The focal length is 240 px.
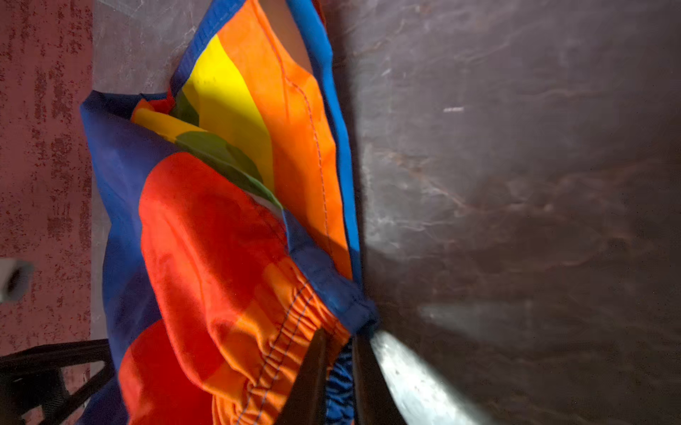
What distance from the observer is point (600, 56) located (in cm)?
6.4

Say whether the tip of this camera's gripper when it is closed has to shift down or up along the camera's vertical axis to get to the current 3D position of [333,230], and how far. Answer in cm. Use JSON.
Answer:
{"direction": "up", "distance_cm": 4.0}

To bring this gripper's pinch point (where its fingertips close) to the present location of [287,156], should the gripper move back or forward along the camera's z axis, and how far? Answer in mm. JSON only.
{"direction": "forward", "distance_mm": 27}

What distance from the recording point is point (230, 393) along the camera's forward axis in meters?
0.097

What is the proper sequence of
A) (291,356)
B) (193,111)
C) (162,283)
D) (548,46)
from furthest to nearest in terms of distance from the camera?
1. (193,111)
2. (162,283)
3. (291,356)
4. (548,46)

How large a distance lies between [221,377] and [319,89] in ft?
0.410

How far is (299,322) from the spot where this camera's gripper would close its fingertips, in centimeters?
1.6

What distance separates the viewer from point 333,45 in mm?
113

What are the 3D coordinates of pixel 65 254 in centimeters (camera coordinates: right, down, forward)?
(-53.1, 8.7, 46.8)

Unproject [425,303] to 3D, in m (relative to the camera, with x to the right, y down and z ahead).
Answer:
(0.035, 0.035, 0.092)

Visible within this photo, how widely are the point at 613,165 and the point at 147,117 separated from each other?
0.234 metres

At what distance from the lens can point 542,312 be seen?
72 millimetres

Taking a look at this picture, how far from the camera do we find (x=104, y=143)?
0.151m

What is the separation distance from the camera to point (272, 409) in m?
0.089

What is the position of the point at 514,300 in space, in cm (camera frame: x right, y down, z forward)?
(5.7, 2.8, 7.6)

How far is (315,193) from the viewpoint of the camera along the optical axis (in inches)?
4.46

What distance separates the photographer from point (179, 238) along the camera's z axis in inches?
4.47

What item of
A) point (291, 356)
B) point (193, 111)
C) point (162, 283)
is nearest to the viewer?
point (291, 356)

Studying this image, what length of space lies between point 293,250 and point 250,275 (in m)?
0.022

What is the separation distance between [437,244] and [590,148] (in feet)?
0.161

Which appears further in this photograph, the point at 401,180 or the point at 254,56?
the point at 254,56

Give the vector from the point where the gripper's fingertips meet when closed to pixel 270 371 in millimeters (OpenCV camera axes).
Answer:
(-24, 9, -1)

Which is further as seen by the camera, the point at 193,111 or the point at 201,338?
the point at 193,111

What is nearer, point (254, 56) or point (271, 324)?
point (271, 324)

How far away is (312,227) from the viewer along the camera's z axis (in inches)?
4.55

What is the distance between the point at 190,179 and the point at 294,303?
7.5cm

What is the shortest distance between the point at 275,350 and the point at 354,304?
0.118 feet
